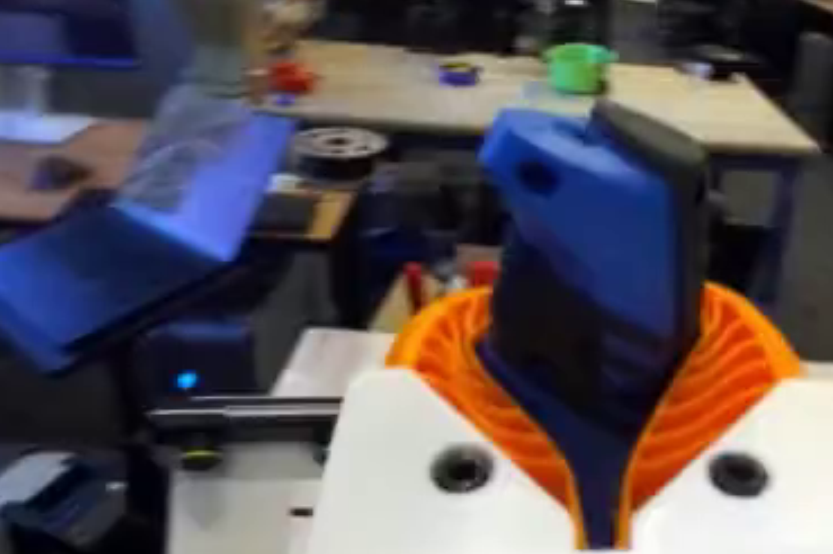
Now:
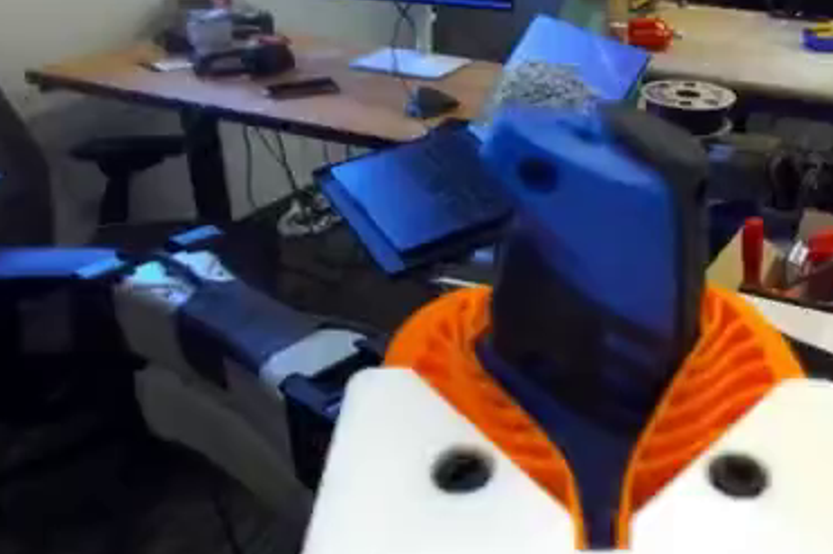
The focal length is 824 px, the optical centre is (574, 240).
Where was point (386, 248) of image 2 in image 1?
[41, 344]
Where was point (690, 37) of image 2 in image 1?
[331, 78]
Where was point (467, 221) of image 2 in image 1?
[130, 306]
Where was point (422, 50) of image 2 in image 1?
[34, 111]
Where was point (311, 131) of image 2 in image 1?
out of view
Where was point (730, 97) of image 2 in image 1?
[380, 142]
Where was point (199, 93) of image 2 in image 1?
out of view
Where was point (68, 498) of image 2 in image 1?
out of view
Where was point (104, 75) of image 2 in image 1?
out of view
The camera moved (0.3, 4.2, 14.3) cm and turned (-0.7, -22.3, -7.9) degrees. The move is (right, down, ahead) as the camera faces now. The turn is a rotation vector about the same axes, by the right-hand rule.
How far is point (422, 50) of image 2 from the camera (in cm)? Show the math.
Same point in image 1: (34, 111)
Lens distortion: small
Corrected for the turn = (34, 111) rotated by (0.7, 22.3, 7.9) degrees = (432, 78)
Disparity in y = 78 − 50 = 28 px
Pixels from centre = 78 − 240 = -162 px
Depth = (focal length × move down − pixels from centre × move ahead) ÷ disparity = (824 × 4.2 − (-162) × 14.3) ÷ 28 = (3460.8 − (-2316.6)) ÷ 28 = 5777.4 ÷ 28 = 206.3 cm
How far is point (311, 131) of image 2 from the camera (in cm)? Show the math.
Same point in image 1: out of view, so can't triangulate
Depth by eye ≈ 167.6 cm
